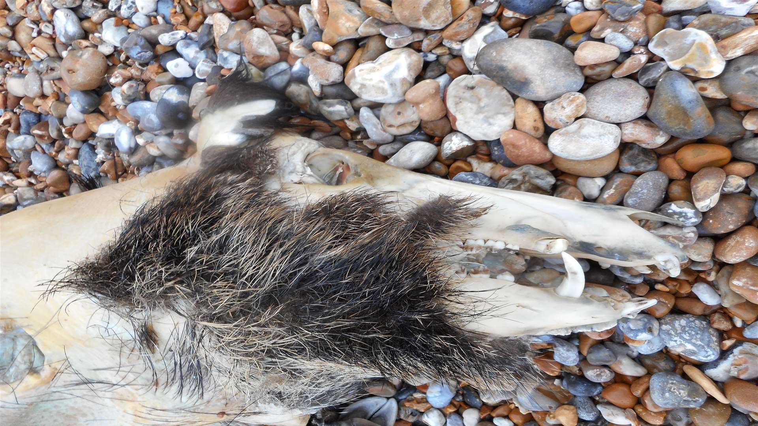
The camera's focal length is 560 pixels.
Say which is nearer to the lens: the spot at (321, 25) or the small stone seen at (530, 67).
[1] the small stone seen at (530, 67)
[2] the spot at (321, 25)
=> 1
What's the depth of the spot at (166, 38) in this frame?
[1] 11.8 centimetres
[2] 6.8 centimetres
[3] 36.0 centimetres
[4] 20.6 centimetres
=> 4
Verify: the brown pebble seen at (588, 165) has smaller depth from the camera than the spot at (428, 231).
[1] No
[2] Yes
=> 1
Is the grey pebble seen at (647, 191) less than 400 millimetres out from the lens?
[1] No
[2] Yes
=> 2
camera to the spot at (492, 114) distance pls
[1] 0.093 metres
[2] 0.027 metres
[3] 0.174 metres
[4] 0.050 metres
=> 3
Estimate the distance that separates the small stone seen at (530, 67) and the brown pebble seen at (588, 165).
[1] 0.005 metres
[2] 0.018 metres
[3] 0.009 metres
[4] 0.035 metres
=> 4
